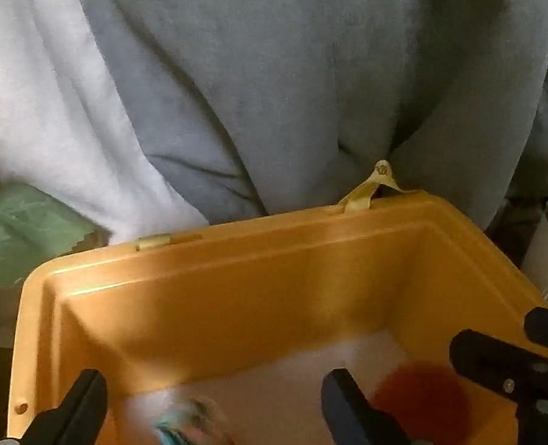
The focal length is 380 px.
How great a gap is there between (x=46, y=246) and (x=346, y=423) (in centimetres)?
18.7

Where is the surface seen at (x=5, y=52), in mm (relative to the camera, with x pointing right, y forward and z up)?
(-138, 150, 101)

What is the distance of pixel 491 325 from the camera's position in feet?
0.69

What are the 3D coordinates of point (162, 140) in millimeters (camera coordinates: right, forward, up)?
(-87, 286, 67)

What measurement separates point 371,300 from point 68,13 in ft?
1.02

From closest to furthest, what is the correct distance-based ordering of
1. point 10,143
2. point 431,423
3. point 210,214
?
point 10,143 → point 431,423 → point 210,214

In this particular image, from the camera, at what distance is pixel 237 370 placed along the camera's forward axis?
279 mm

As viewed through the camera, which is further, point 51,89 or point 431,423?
point 431,423

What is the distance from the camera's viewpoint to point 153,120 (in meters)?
0.27

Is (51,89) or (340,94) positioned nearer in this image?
(51,89)

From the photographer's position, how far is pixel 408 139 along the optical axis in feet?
0.89

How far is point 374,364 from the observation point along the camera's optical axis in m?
0.30

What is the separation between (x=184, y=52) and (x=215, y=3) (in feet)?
0.13

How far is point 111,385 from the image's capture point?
234 millimetres

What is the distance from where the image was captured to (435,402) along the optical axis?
21.8 centimetres

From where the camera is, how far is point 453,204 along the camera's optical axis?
275 millimetres

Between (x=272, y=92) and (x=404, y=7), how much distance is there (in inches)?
4.38

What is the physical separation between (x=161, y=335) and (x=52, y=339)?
8.2cm

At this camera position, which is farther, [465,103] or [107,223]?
[107,223]

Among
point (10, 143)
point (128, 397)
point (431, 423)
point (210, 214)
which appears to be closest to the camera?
point (10, 143)

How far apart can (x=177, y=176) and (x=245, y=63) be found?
0.466 feet

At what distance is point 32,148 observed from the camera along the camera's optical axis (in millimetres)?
187

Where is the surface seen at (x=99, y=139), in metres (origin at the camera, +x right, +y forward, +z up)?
(-0.112, 0.224, 0.058)
